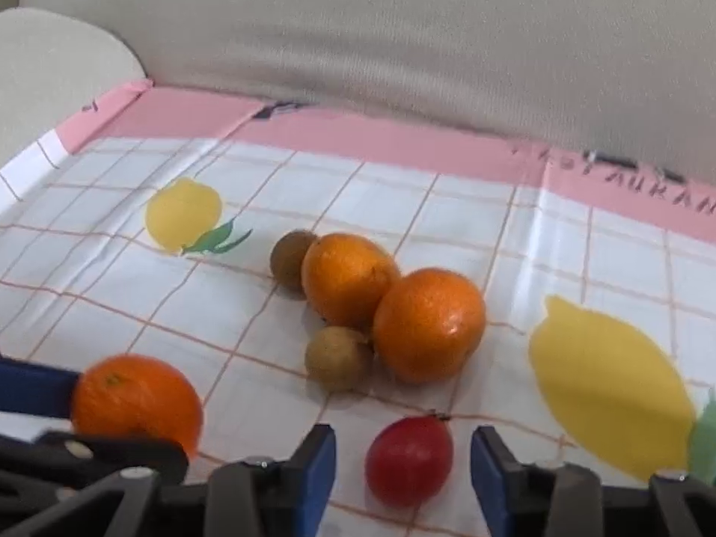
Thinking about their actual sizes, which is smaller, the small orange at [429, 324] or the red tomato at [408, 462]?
red tomato
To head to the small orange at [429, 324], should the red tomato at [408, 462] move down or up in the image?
up
